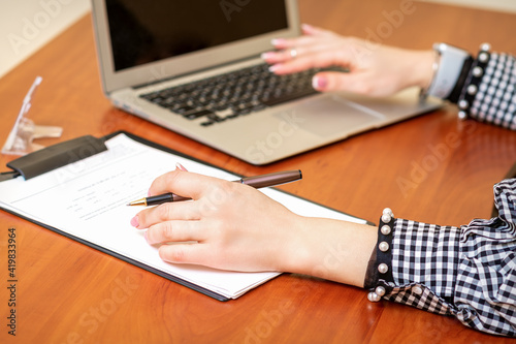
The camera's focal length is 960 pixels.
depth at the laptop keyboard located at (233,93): 101.1 centimeters.
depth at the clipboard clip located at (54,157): 86.3 centimeters.
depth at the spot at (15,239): 78.9 centimeters.
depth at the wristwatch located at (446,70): 105.2 centimeters.
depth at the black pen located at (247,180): 81.6 centimeters.
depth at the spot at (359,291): 77.7 centimeters.
